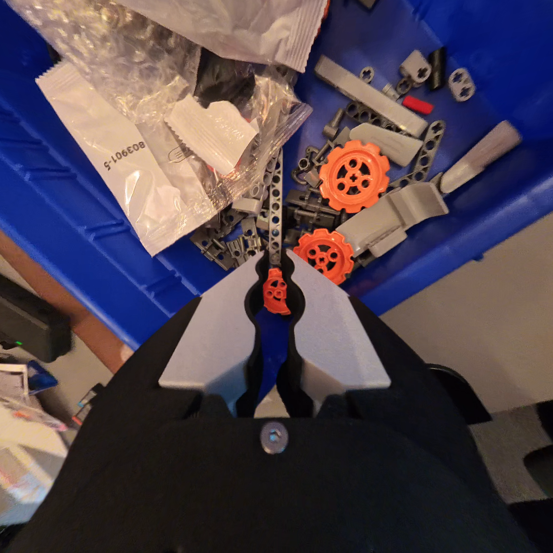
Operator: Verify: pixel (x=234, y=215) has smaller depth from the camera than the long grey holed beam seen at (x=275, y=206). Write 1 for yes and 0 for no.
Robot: 0
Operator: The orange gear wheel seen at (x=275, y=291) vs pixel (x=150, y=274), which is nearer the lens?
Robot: Pixel (x=150, y=274).
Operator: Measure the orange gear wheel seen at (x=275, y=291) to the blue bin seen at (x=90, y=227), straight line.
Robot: About 11.9 centimetres.
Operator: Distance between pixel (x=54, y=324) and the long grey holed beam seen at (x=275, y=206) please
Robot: About 24.3 centimetres.
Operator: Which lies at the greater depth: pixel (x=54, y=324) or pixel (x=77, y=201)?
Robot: Pixel (x=54, y=324).
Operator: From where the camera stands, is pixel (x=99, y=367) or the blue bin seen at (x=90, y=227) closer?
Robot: The blue bin seen at (x=90, y=227).
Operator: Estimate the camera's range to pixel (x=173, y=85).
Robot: About 12.3 centimetres.
